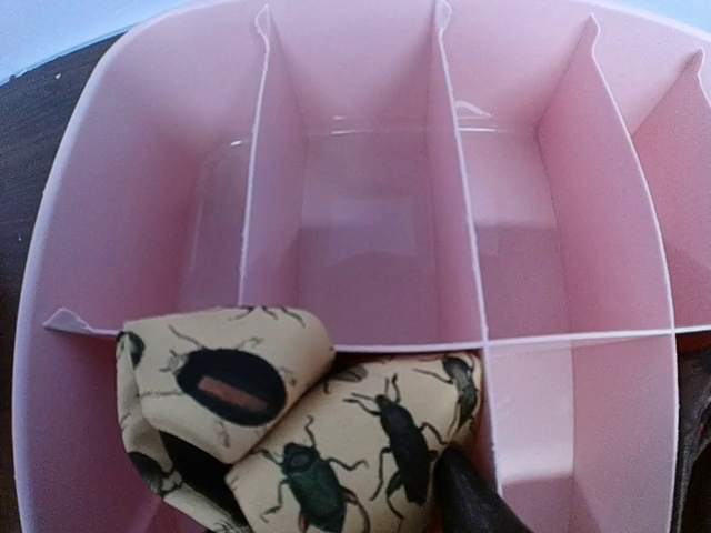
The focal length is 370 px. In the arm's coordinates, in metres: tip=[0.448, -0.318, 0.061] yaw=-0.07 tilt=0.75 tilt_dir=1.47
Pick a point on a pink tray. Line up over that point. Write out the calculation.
Pink tray: pixel (492, 213)
Going straight down, the gripper lands at: (369, 468)
Error right in the image ≈ 0.058 m
Error up in the image ≈ 0.100 m
Image right, in the arm's axes = (cos(yaw), sin(yaw)) = (cos(-0.07), sin(-0.07)) = (0.998, -0.070)
Image up, in the arm's axes = (-sin(yaw), cos(yaw)) = (0.070, 0.998)
Move = error right · image right + error up · image up = 0.058 · (0.998, -0.070) + 0.100 · (0.070, 0.998) = (0.065, 0.096) m
Target = tip + move = (0.448, -0.318) + (0.065, 0.096) = (0.513, -0.222) m
Distance to move = √(0.065² + 0.096²) = 0.116 m
Lined up to begin with (within 0.02 m)? 0.116 ≥ 0.02, so no
